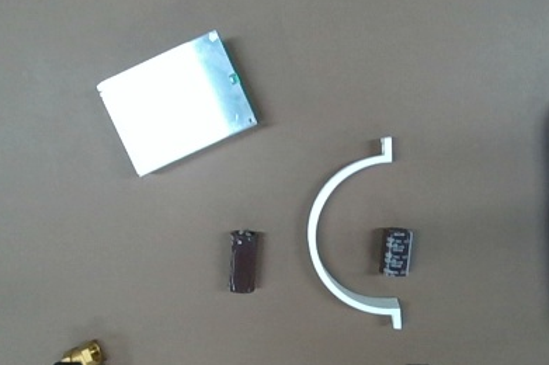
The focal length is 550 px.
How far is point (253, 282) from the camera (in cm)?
57.3
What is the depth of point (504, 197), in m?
0.572
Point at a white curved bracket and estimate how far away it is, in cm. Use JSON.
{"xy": [372, 305], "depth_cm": 56.8}
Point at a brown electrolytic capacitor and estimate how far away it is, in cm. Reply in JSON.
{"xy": [243, 242], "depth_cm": 56.1}
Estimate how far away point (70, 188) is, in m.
0.583
